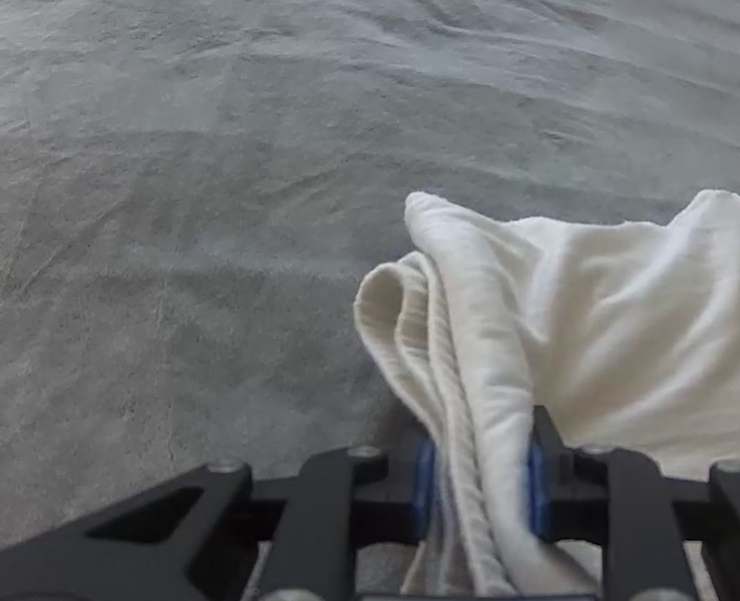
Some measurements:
Need depth of point (646, 43) from the camera.
Answer: It's about 35.2 cm away.
depth of the white garment seen at (663, 328)
Answer: Looks like 17.1 cm.
At which pixel can you see a grey bedspread, and how far away, in cm?
Answer: (187, 32), 26.3 cm
